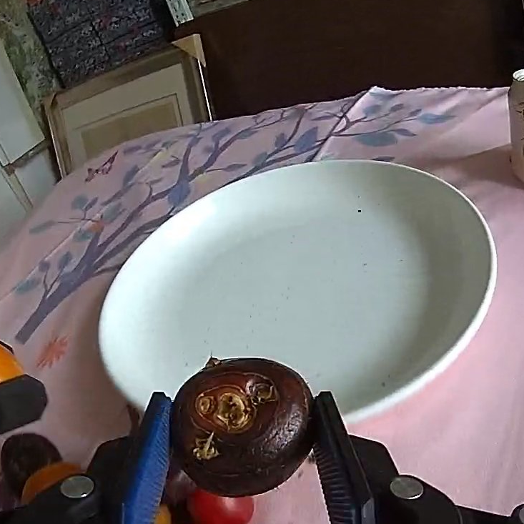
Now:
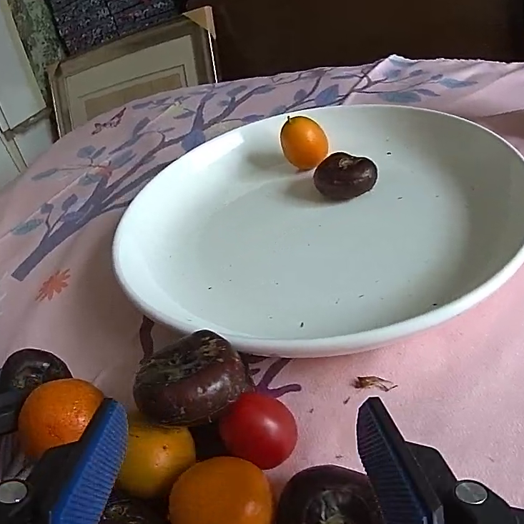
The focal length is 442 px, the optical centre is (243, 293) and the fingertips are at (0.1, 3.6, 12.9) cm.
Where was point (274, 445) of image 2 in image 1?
[233, 517]
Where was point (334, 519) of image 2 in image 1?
out of view
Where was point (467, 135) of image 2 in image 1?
[432, 193]
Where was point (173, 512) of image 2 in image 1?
out of view
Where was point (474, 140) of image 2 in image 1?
[438, 198]
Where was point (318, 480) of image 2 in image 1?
out of view
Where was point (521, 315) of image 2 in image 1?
[470, 389]
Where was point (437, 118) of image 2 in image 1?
[405, 174]
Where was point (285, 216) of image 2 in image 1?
[256, 287]
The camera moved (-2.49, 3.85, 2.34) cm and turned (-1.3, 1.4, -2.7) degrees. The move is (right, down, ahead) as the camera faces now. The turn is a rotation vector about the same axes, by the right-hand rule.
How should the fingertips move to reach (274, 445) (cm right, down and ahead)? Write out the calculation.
Same point in image 1: (233, 517)
Lens distortion: too large to triangulate
Estimated depth ≈ 15.0 cm
Right of the camera ≈ 1.1 cm
Down from the camera ≈ 5.4 cm
Offset = (right, down, depth) - fingertips = (1.1, 5.4, 15.0) - (0.1, 3.6, 12.9) = (1.0, 1.8, 2.1) cm
Between the fingers? no
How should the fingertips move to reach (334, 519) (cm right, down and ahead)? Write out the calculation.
Same point in image 1: out of view, so can't triangulate
Estimated depth ≈ 12.5 cm
Right of the camera ≈ 2.9 cm
Down from the camera ≈ 7.2 cm
Offset = (right, down, depth) - fingertips = (2.9, 7.2, 12.5) - (0.1, 3.6, 12.9) = (2.8, 3.6, -0.4) cm
Between the fingers? no
